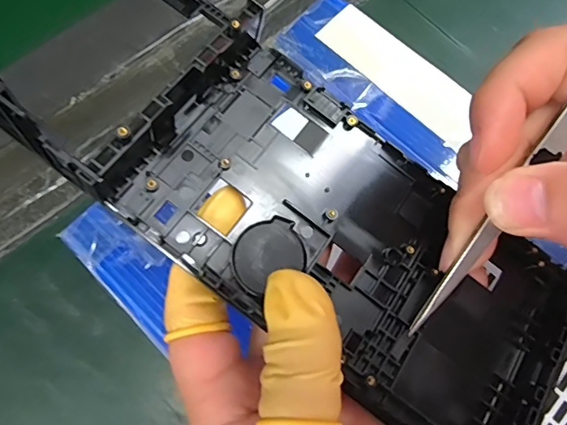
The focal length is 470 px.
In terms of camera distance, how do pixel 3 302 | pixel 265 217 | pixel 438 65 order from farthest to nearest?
pixel 438 65
pixel 3 302
pixel 265 217

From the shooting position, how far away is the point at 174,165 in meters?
0.146

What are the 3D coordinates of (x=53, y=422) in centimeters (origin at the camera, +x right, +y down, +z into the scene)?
(-9.4, 8.5, 20.5)

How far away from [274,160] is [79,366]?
0.430ft

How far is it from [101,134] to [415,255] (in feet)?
0.546

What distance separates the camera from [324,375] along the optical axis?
115mm

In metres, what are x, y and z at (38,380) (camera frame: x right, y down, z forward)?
(-0.103, 0.069, 0.209)

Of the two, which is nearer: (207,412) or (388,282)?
(207,412)

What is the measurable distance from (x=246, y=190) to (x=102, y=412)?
0.408ft

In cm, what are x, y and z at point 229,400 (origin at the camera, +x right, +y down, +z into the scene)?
(-1.4, 4.8, 12.7)

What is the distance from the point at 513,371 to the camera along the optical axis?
0.154m

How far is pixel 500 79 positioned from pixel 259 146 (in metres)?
0.074

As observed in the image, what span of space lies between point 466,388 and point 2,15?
0.286 meters

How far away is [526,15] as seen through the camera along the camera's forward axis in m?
0.260

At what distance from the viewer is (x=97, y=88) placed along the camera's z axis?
0.797 feet

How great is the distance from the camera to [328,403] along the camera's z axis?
0.371 feet

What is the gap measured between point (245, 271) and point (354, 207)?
0.135 feet

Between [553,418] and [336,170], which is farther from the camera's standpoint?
[553,418]

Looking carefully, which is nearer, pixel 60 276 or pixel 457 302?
pixel 457 302

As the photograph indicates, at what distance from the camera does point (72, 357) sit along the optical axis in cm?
21.2

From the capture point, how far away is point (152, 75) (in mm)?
245

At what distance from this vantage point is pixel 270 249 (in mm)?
146

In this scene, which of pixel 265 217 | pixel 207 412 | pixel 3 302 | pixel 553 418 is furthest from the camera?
pixel 3 302
